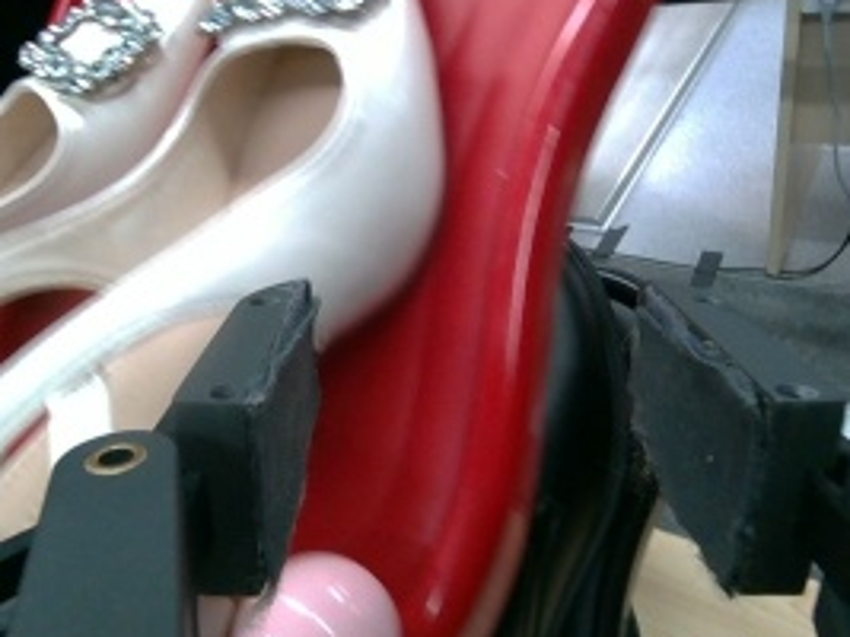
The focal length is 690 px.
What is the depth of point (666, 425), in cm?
9.3
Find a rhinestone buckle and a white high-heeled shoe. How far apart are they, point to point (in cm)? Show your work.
Rhinestone buckle: at (74, 78), depth ≈ 22.7 cm
White high-heeled shoe: at (74, 122), depth ≈ 22.4 cm
Difference in the image plane ≈ 1.5 cm
Depth difference = 22.7 - 22.4 = 0.3 cm
Distance = sqrt(difference in the image plane^2 + depth difference^2) = sqrt(1.5^2 + 0.3^2) = 1.5 cm
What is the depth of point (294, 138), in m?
0.21
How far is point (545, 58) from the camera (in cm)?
18.7
